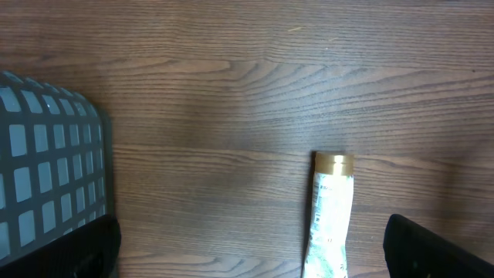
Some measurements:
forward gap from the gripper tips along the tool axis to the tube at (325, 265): 15cm
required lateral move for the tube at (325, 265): right
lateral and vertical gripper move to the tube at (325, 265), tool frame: right 10cm, down 22cm
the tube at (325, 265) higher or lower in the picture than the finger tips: lower
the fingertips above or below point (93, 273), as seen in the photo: above
